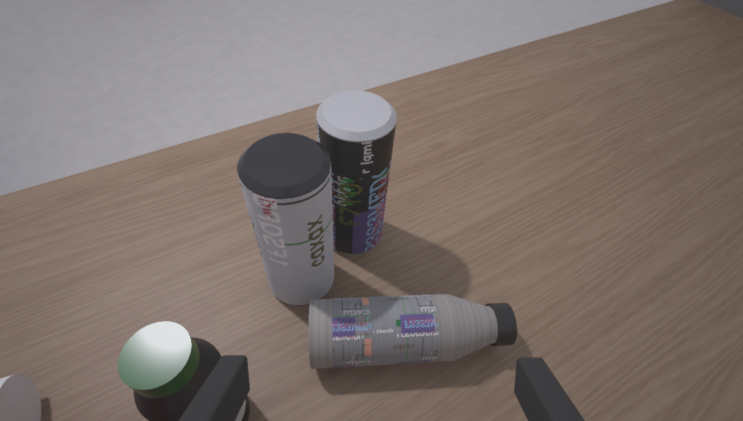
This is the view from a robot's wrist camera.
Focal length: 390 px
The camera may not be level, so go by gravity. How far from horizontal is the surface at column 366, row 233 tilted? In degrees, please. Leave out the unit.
90
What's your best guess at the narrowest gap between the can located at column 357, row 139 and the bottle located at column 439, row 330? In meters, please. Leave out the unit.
0.05
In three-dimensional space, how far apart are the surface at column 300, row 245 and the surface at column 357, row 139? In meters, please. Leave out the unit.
0.07
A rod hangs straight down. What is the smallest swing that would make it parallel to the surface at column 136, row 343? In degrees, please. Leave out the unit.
90
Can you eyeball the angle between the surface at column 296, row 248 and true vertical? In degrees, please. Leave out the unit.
0
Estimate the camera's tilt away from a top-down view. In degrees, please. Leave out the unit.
40
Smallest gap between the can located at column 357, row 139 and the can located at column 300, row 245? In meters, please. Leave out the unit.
0.01
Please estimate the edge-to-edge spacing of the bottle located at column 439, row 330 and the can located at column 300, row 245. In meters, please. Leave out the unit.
0.01
